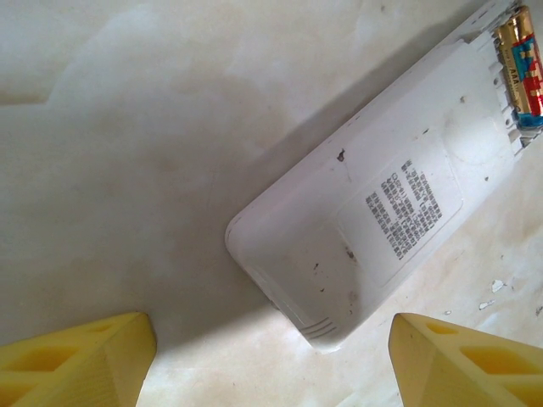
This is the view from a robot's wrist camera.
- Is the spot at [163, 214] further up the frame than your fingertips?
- yes
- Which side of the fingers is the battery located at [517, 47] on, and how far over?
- 0.080 m to the right
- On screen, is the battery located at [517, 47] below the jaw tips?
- no
